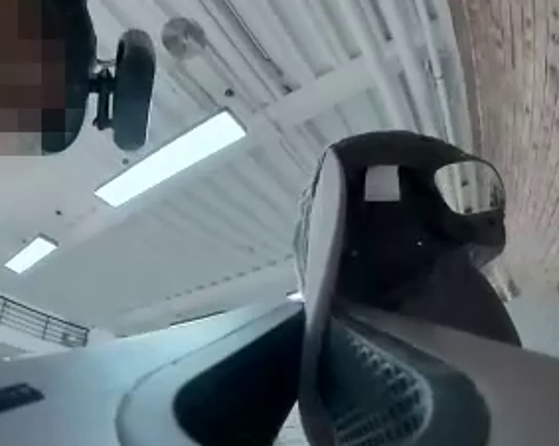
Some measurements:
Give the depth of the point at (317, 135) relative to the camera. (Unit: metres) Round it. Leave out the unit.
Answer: 2.17
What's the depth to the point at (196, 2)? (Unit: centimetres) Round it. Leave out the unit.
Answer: 131
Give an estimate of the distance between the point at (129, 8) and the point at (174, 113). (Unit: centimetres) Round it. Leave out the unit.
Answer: 74
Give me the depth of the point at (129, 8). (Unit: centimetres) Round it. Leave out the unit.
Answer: 130
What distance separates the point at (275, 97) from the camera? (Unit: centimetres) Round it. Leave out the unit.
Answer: 187
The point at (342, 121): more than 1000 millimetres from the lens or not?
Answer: yes
